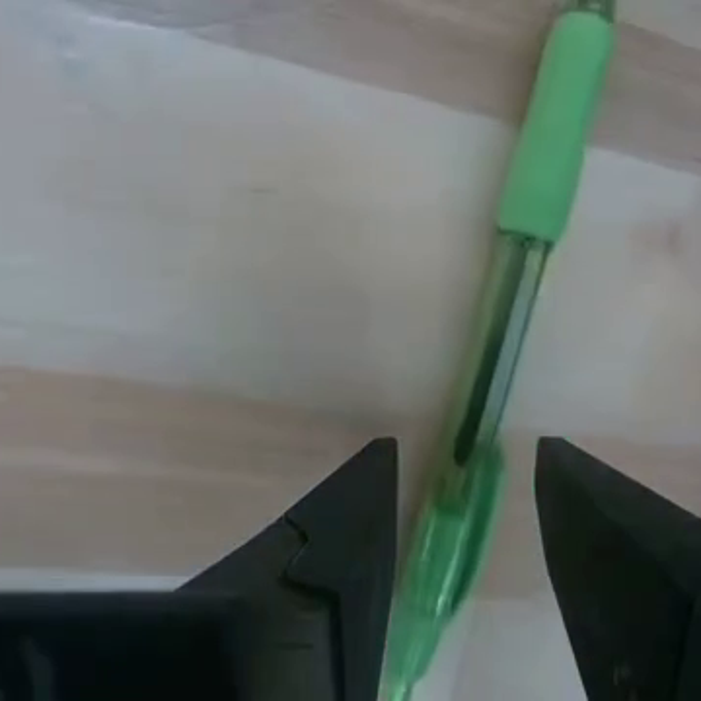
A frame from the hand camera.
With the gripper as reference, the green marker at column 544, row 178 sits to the right.
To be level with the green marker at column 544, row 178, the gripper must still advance 0.4 in.
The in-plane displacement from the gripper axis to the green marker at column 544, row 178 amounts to 0.4 in right and 1.8 in up.
